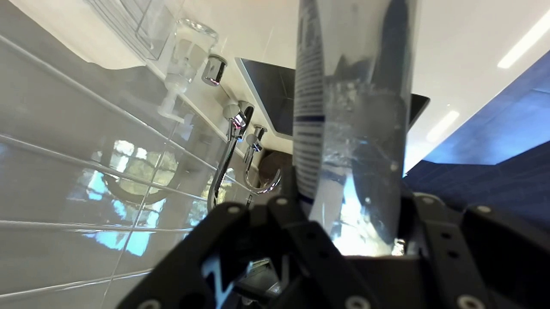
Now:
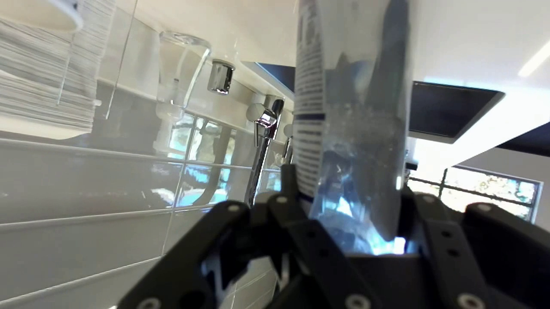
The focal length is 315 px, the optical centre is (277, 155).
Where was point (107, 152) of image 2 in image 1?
[116, 109]
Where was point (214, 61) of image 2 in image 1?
[210, 55]
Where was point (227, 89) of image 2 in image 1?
[218, 80]
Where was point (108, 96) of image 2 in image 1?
hidden
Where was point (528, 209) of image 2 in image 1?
hidden
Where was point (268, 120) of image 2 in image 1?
[240, 122]
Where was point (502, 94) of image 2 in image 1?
[429, 100]
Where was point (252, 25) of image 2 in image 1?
[266, 20]
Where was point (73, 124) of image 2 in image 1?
[138, 53]
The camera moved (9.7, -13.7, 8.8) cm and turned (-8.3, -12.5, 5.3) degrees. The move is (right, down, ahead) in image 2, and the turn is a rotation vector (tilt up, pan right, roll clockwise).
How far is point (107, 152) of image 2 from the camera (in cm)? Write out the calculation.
In image 1: (116, 109)
Lens distortion: small
Corrected for the turn = (116, 109) rotated by (8.3, 12.5, -5.3) degrees = (187, 78)
Disparity in x = 187 - 107 = 80 px
Pixels from centre = 187 - 277 = -90 px
Depth = (focal length · move right - pixels from centre · move ahead) / disparity = (315 · 9.7 - (-90) · 8.8) / 80 = (3055.5 - (-792)) / 80 = 3847.5 / 80 = 48.1 cm
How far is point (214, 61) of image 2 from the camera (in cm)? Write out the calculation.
In image 1: (210, 55)
Lens distortion: small
Corrected for the turn = (210, 55) rotated by (8.3, 12.5, -5.3) degrees = (267, 9)
Disparity in x = 267 - 214 = 53 px
Pixels from centre = 267 - 277 = -10 px
Depth = (focal length · move right - pixels from centre · move ahead) / disparity = (315 · 9.7 - (-10) · 8.8) / 53 = (3055.5 - (-88)) / 53 = 3143.5 / 53 = 59.3 cm
